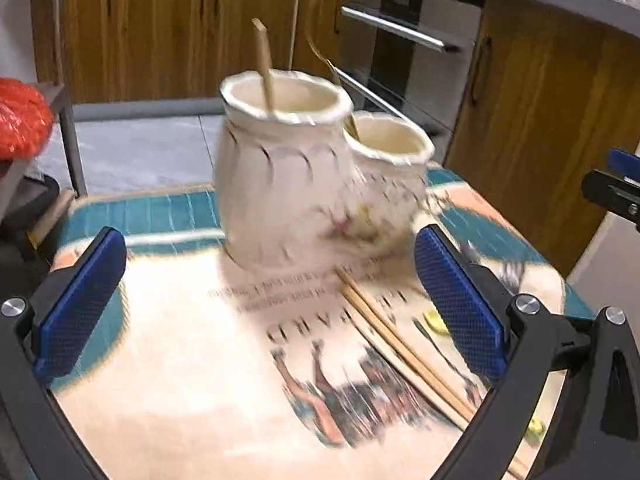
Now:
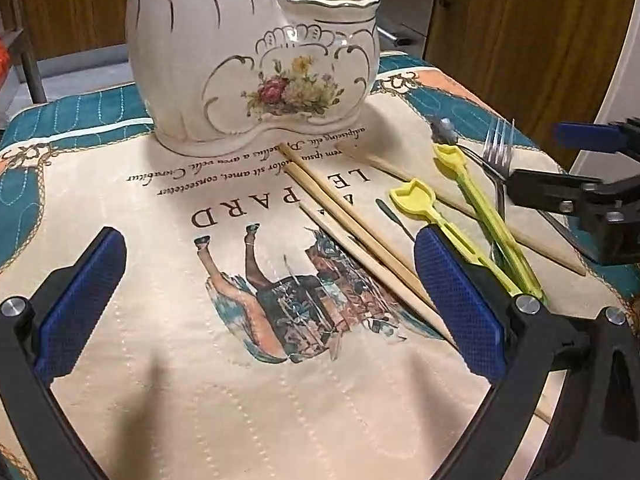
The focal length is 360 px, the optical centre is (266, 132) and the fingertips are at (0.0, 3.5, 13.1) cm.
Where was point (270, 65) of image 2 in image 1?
[341, 210]
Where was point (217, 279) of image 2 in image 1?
[291, 384]
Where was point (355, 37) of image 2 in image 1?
[409, 183]
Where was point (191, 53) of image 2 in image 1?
[282, 203]
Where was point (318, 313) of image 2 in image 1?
[369, 411]
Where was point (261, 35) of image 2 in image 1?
[338, 189]
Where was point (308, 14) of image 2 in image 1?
[376, 167]
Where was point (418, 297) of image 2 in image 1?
[441, 398]
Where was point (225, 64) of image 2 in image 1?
[307, 212]
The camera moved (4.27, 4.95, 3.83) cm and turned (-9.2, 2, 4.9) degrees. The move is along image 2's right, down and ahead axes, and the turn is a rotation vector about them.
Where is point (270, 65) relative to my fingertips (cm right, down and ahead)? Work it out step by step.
Match in image 1: (341, 210)
Lens distortion: small
Without the rotation = (341, 210) rotated by (9.2, -2, -4.9) degrees = (330, 145)
Parallax in y = 145 - 65 = 80 px
Pixels from centre = 145 - 132 = 13 px
Depth = (focal length × move down - pixels from centre × move ahead) / parallax = (360 × 4.95 - 13 × 3.83) / 80 = (1782 - 49.79) / 80 = 1732.21 / 80 = 21.7 cm
Right of the camera = (x - centre x) × depth / focal length = (270 - 266) × 21.7 / 360 = 0.2 cm
Down from the camera = (y - centre y) × depth / focal length = (65 - 132) × 21.7 / 360 = -4.0 cm
Offset = (right, down, depth) - fingertips = (0.2, -4.0, 21.7) - (0.0, 3.5, 13.1) = (0.2, -7.5, 8.6) cm
Between the fingers? no
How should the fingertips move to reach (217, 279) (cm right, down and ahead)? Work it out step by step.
Match in image 1: (291, 384)
Lens distortion: too large to triangulate
Depth by eye ≈ 15.7 cm
Right of the camera ≈ -2.3 cm
Down from the camera ≈ 6.8 cm
Offset = (right, down, depth) - fingertips = (-2.3, 6.8, 15.7) - (0.0, 3.5, 13.1) = (-2.3, 3.3, 2.6) cm
Between the fingers? no
